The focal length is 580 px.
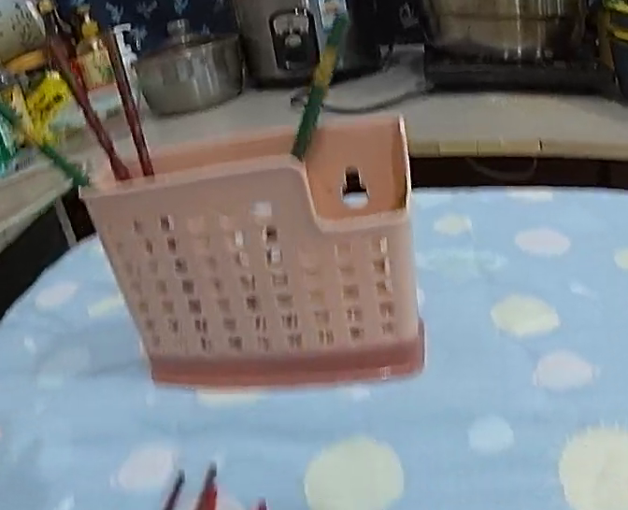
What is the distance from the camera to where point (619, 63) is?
71.9cm

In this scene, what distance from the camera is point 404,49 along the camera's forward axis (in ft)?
3.906

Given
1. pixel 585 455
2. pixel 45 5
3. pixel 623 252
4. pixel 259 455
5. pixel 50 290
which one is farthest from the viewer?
pixel 45 5

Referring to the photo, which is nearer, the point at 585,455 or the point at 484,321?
the point at 585,455

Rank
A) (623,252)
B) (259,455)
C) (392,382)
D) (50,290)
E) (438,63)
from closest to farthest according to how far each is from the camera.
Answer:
(259,455) < (392,382) < (623,252) < (50,290) < (438,63)

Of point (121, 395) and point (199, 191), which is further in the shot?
point (121, 395)

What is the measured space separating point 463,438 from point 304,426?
0.301ft

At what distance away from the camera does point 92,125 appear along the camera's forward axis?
358mm

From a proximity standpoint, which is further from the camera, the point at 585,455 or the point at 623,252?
the point at 623,252

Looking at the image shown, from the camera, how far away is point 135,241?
0.330 m

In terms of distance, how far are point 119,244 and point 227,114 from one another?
1.935 feet

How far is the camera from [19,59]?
1088mm

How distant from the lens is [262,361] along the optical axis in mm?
355

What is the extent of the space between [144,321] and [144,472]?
0.099 metres

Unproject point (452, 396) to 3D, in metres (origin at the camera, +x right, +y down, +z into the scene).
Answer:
(0.082, 0.080, 0.325)

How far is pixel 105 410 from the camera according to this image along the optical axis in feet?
1.214

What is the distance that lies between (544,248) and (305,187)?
256mm

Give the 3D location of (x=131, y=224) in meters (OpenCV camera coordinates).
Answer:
(-0.104, -0.020, 0.325)

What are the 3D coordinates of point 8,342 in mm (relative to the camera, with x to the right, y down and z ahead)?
(-279, 69, 476)

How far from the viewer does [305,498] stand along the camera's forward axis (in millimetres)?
279

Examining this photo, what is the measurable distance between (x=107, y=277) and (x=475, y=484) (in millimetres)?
410

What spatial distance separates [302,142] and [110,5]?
1169 mm

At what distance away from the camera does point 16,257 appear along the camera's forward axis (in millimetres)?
682
